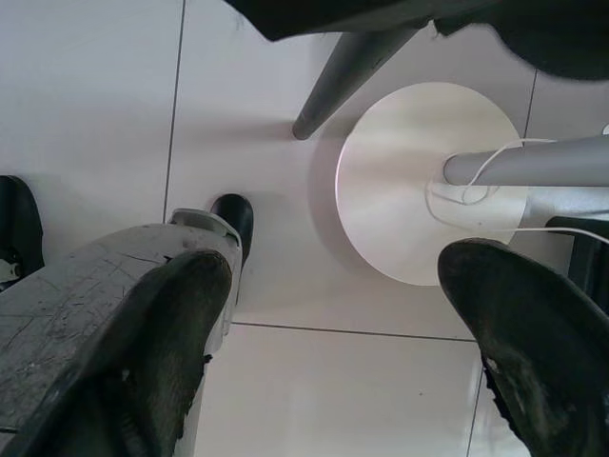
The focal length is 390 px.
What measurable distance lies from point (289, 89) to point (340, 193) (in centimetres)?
18.2

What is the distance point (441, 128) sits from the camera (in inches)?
24.23

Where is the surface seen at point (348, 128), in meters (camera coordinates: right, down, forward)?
(0.073, -0.155, 0.626)

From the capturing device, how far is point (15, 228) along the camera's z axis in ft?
1.85

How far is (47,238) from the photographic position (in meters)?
0.60

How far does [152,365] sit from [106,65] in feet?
2.06

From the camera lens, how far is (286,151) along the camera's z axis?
2.043 ft

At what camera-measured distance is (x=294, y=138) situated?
2.036 feet

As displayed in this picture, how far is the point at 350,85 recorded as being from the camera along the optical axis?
9.40 inches

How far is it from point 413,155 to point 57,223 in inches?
22.29

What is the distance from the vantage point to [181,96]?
59.1cm

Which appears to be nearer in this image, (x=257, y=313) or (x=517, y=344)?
(x=517, y=344)

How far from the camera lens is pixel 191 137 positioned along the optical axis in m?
0.60

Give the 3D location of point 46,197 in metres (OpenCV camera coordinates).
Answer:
(-0.393, -0.040, 0.588)

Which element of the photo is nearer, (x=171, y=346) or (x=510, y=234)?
(x=171, y=346)

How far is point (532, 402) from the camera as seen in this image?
0.227ft

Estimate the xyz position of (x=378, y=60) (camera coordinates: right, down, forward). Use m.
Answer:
(0.039, -0.085, 0.201)

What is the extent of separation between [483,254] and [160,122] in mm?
591

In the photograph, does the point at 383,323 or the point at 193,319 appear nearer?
the point at 193,319

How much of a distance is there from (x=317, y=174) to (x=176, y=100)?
0.808 feet

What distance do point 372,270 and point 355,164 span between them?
7.28 inches
